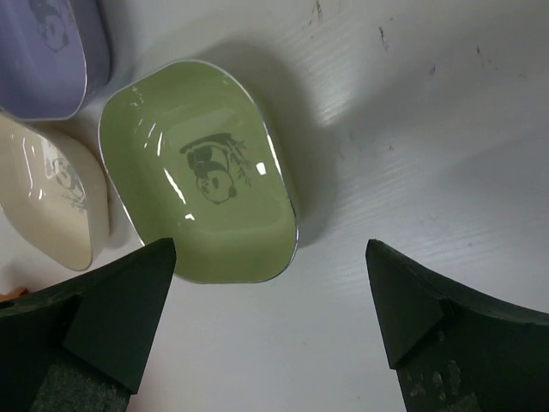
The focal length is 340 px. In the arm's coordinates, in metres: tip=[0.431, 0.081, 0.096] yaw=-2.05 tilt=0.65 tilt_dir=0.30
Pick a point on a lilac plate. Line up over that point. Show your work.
Lilac plate: pixel (54, 49)
Going straight down, the gripper lands at: (331, 190)
Gap right in the image ≈ -0.235 m
Gap up in the image ≈ 0.082 m
Image right, in the arm's axes = (cos(yaw), sin(yaw)) = (cos(-2.05), sin(-2.05)) = (-0.461, -0.887)
Image up, in the arm's axes = (-sin(yaw), cos(yaw)) = (0.887, -0.461)
Move = gap right × image right + gap up × image up = -0.235 × (-0.461, -0.887) + 0.082 × (0.887, -0.461) = (0.181, 0.171) m
Target = tip + move = (0.431, 0.081) + (0.181, 0.171) = (0.612, 0.252) m
Length of the move = √(0.181² + 0.171²) = 0.249 m
Lined up already (within 0.02 m)? 0.249 ≥ 0.02, so no
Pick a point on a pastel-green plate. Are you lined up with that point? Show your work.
Pastel-green plate: pixel (193, 163)
Going straight down, the gripper lands at: (331, 190)
Gap right in the image ≈ -0.107 m
Gap up in the image ≈ 0.003 m
Image right, in the arm's axes = (cos(yaw), sin(yaw)) = (cos(-2.05), sin(-2.05)) = (-0.461, -0.887)
Image up, in the arm's axes = (-sin(yaw), cos(yaw)) = (0.887, -0.461)
Move = gap right × image right + gap up × image up = -0.107 × (-0.461, -0.887) + 0.003 × (0.887, -0.461) = (0.052, 0.094) m
Target = tip + move = (0.431, 0.081) + (0.052, 0.094) = (0.483, 0.175) m
Length of the move = √(0.052² + 0.094²) = 0.107 m
Lined up (within 0.02 m)? 0.107 ≥ 0.02, so no
